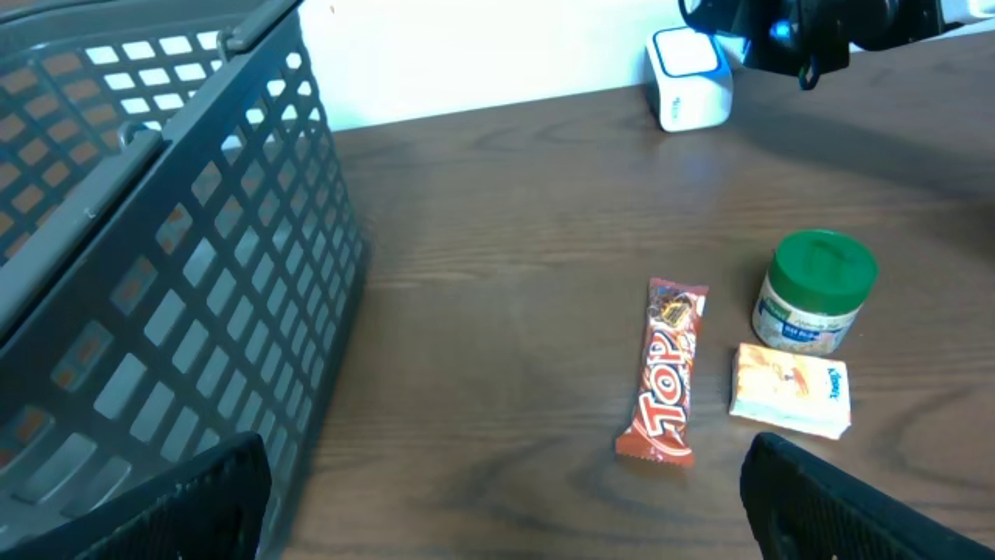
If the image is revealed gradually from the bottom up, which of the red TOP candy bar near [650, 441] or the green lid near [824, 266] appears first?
the red TOP candy bar

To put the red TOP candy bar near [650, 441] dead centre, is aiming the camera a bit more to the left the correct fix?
no

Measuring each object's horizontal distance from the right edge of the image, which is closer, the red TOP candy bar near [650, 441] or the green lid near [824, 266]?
the green lid

